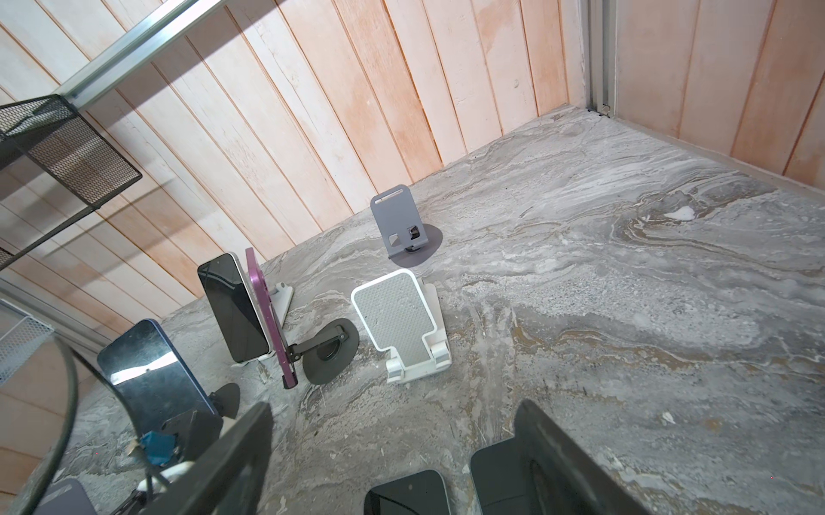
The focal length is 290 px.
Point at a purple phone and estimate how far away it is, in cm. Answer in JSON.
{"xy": [259, 283], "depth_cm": 26.9}
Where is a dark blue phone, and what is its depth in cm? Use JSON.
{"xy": [142, 363], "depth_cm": 33.8}
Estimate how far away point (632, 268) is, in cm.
26.9
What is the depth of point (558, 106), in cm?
52.0
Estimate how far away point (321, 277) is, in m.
0.50
